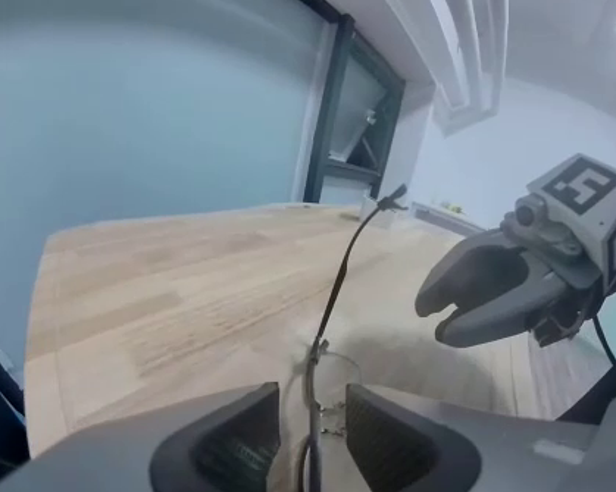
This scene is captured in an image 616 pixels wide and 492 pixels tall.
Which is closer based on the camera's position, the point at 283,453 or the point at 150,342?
the point at 283,453

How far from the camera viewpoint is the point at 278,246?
0.421m

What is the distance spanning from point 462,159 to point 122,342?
135.82 inches

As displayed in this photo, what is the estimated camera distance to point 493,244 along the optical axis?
163 mm

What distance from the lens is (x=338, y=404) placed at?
0.462 ft

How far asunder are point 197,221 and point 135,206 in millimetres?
503

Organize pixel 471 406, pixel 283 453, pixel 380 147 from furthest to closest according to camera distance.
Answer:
pixel 380 147 > pixel 471 406 > pixel 283 453

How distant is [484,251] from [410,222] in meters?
0.939

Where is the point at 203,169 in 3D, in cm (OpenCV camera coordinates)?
(-46.2, -35.0, 93.5)

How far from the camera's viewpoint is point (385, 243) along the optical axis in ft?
1.915

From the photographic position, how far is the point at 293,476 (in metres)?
0.089

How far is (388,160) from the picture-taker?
210.4 centimetres

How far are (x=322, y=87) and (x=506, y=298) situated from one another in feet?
4.982

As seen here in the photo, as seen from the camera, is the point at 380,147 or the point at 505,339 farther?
the point at 380,147

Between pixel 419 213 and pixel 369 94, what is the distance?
1.499m

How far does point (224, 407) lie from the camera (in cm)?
7.2

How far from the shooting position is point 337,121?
173.9 centimetres

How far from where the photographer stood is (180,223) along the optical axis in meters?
0.452

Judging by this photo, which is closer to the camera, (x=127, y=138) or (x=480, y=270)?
(x=480, y=270)

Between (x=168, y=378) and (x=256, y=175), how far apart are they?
115.5cm

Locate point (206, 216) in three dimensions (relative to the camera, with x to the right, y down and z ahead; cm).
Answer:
(-25.0, -7.7, 52.8)

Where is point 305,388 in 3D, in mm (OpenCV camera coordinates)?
(-3, 111, 150)

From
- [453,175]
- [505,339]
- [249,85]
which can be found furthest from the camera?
[453,175]
